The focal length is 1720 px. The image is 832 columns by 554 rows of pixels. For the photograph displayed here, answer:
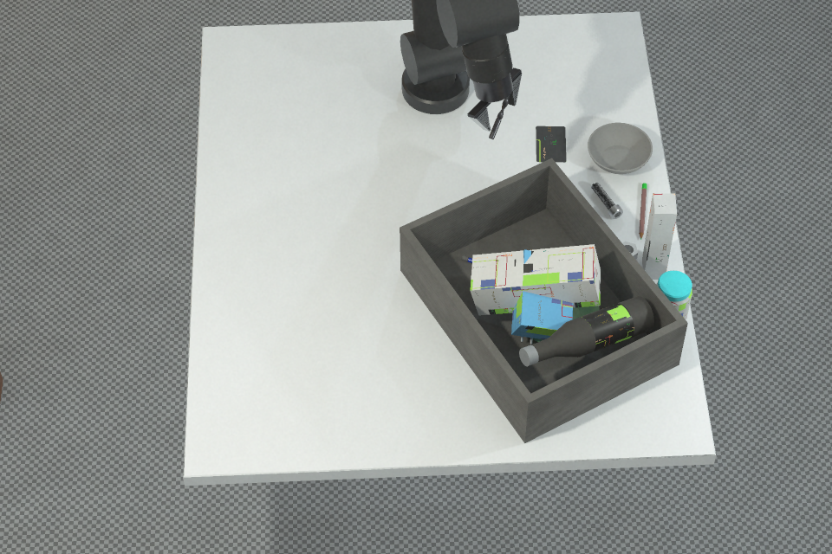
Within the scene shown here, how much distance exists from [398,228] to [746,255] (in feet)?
4.24

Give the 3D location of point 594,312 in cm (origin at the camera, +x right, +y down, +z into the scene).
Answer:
(28.7, 5.8, 276.2)

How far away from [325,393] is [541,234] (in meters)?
0.49

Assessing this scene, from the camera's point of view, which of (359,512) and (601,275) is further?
(359,512)

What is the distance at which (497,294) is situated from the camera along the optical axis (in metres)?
2.80

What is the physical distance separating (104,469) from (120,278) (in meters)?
0.51

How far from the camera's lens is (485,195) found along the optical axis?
9.520ft

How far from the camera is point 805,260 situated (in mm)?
4013

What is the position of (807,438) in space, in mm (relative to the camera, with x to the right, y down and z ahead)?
(846, 349, 3724)

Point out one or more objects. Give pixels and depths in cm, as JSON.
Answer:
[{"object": "bolt", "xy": [607, 201], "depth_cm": 302.1}, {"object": "bowl", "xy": [620, 148], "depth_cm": 311.4}]

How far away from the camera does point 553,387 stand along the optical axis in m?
2.67

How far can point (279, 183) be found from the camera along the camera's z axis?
10.087 ft

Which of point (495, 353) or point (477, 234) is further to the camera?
point (477, 234)

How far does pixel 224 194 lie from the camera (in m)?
3.06

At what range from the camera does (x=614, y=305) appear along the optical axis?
9.111 ft

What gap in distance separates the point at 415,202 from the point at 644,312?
49.5 centimetres

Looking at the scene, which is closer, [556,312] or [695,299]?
[556,312]

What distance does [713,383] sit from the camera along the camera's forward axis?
12.502ft
